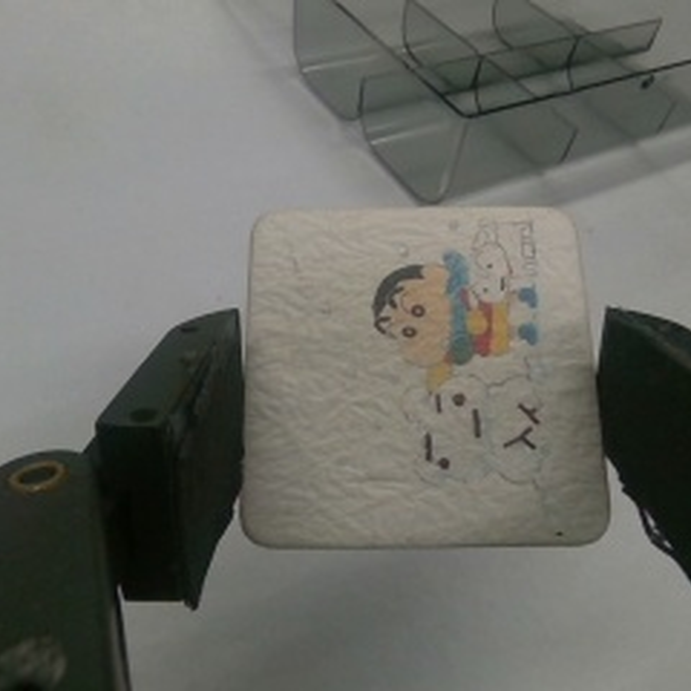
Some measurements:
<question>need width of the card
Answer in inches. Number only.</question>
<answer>2.0</answer>
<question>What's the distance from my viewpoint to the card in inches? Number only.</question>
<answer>3.5</answer>
